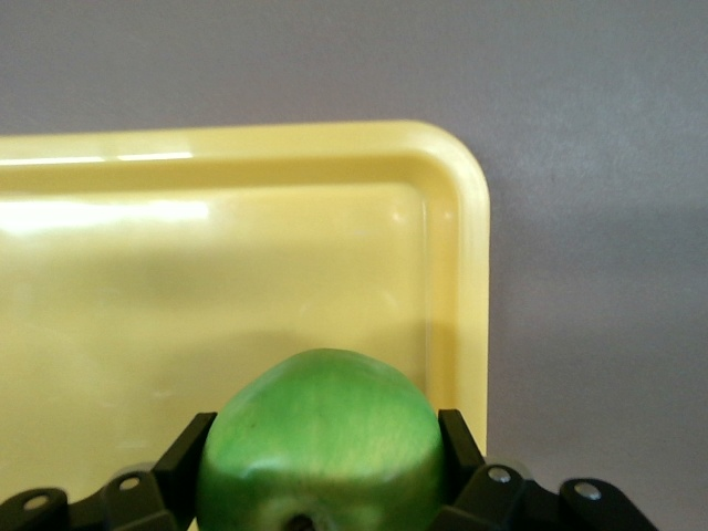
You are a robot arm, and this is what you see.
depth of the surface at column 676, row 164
20.4 centimeters
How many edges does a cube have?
twelve
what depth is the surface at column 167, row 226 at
21.6 centimeters
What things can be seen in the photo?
a green apple, a yellow tray, black gripper fingers and a grey surface
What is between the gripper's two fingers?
a green apple
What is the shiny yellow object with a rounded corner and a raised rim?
a tray
